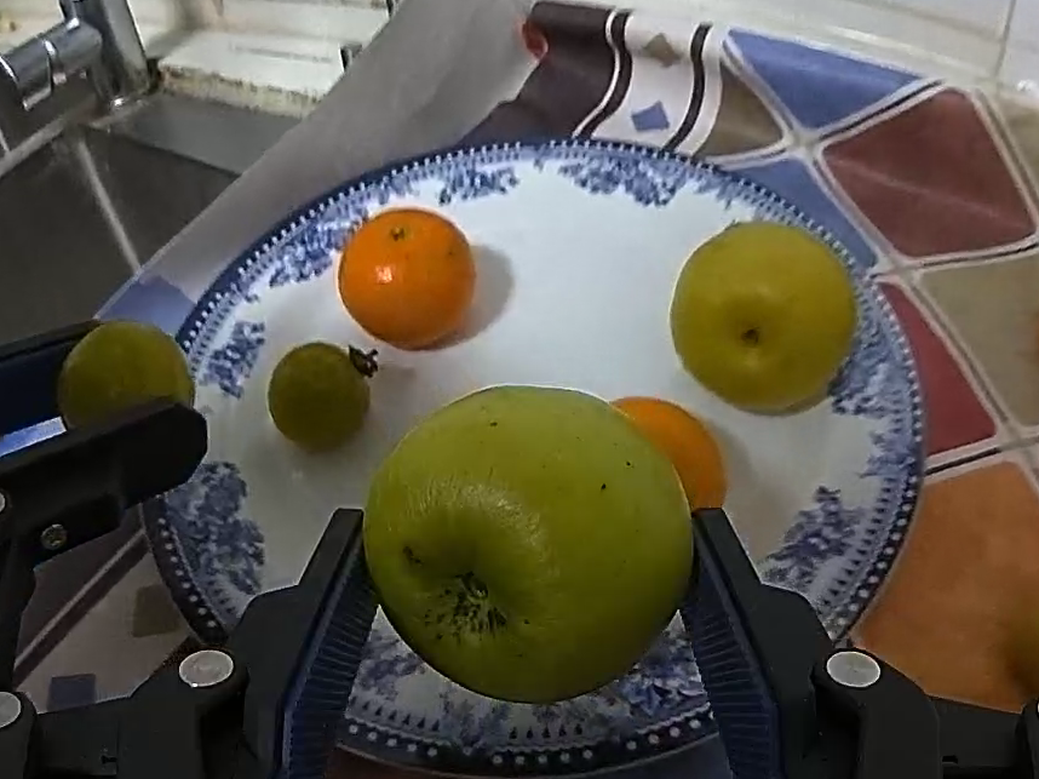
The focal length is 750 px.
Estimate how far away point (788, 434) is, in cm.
18.5
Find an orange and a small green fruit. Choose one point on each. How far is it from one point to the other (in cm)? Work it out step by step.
Orange: pixel (406, 280), depth ≈ 20.7 cm
Small green fruit: pixel (319, 389), depth ≈ 18.8 cm
Offset across the image ≈ 3.5 cm
Depth offset = 20.7 − 18.8 = 1.9 cm
Total distance = √(offset across the image² + depth offset²) = √(3.5² + 1.9²) = 4.0 cm
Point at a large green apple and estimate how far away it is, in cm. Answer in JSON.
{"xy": [527, 531], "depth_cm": 9.5}
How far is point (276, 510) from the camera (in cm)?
18.2
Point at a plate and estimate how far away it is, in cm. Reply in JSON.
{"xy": [580, 230], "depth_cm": 25.3}
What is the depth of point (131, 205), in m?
0.35
